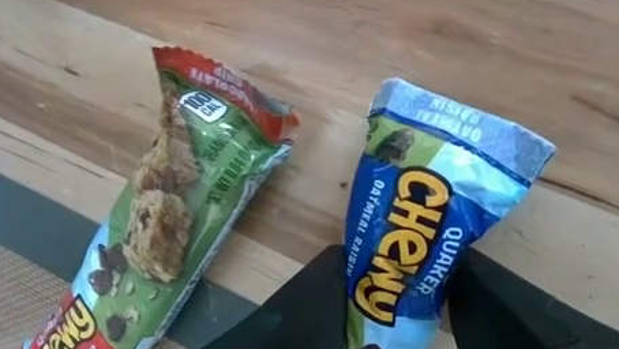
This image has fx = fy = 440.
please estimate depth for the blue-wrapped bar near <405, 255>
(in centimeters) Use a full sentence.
The blue-wrapped bar near <405, 255> appears at a camera distance of 9.0 cm.
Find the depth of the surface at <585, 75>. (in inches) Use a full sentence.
The range from the camera to the surface at <585, 75> is 3.5 in.
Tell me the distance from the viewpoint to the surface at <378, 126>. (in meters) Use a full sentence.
Measured from the camera, the surface at <378, 126> is 0.093 m away.
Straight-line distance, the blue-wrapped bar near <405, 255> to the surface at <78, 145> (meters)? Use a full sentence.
The distance of the blue-wrapped bar near <405, 255> from the surface at <78, 145> is about 0.115 m.
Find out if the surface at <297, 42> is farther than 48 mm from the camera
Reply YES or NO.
YES
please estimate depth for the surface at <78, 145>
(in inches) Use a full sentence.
Along the camera's viewing axis, the surface at <78, 145> is 5.9 in out.
